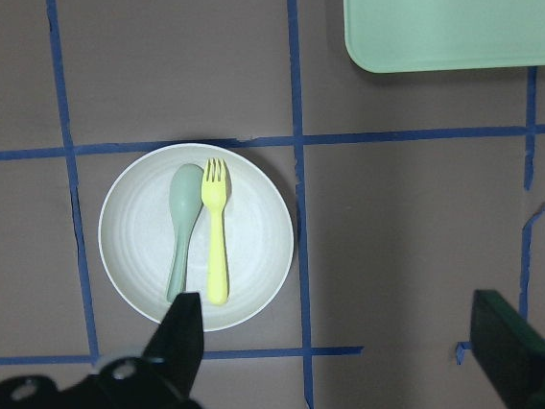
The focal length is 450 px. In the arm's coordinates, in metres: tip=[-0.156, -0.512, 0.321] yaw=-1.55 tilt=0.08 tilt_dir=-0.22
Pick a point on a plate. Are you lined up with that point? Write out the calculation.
Plate: at (134, 231)
Spot straight below the gripper: (315, 192)
Error right in the image ~ -0.191 m
Error up in the image ~ -0.038 m
Image right, in the arm's axes = (cos(yaw), sin(yaw)) = (cos(-1.55), sin(-1.55)) = (0.021, -1.000)
Image up, in the arm's axes = (-sin(yaw), cos(yaw)) = (1.000, 0.021)
Move = error right * image right + error up * image up = -0.191 * (0.021, -1.000) + (-0.038) * (1.000, 0.021) = (-0.042, 0.190) m
New position = tip + move = (-0.156, -0.512) + (-0.042, 0.190) = (-0.198, -0.322) m
Distance to move = sqrt((-0.042)**2 + 0.190**2) = 0.195 m
Lined up (within 0.02 m)? 0.195 >= 0.02, so no
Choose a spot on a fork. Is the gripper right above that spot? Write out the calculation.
Fork: at (215, 172)
Spot straight below the gripper: (315, 192)
Error right in the image ~ -0.101 m
Error up in the image ~ 0.025 m
Image right, in the arm's axes = (cos(yaw), sin(yaw)) = (cos(-1.55), sin(-1.55)) = (0.021, -1.000)
Image up, in the arm's axes = (-sin(yaw), cos(yaw)) = (1.000, 0.021)
Move = error right * image right + error up * image up = -0.101 * (0.021, -1.000) + 0.025 * (1.000, 0.021) = (0.023, 0.102) m
New position = tip + move = (-0.156, -0.512) + (0.023, 0.102) = (-0.133, -0.410) m
Distance to move = sqrt(0.023**2 + 0.102**2) = 0.105 m
Lined up (within 0.02 m)? 0.105 >= 0.02, so no
